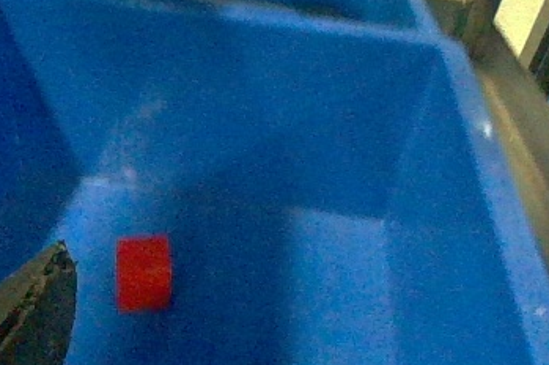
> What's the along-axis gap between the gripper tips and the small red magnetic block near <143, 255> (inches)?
About 9.8 in.
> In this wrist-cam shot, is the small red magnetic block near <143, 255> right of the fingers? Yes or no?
No.
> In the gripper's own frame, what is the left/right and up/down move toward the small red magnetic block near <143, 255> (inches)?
4.2 in to the left and 8.7 in down.
